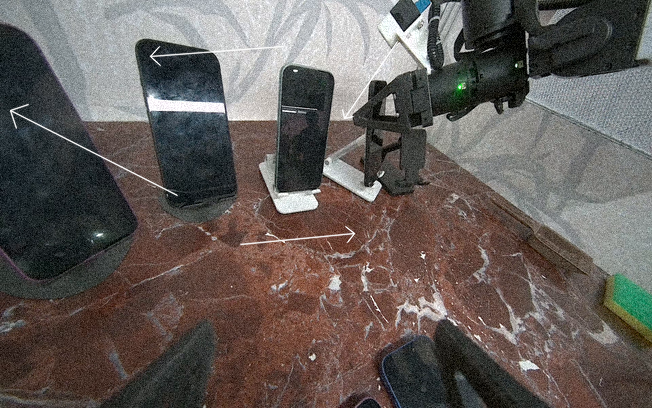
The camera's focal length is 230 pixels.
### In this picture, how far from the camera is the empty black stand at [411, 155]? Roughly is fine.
17 inches

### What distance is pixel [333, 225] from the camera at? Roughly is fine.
13 inches

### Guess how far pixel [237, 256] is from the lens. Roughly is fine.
10 inches

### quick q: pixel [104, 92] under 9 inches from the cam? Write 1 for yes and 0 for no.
0

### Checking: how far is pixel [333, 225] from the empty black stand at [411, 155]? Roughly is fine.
8 inches

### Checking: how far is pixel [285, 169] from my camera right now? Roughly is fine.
12 inches

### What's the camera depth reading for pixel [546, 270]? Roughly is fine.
16 inches

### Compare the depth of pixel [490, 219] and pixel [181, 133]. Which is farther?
pixel [490, 219]

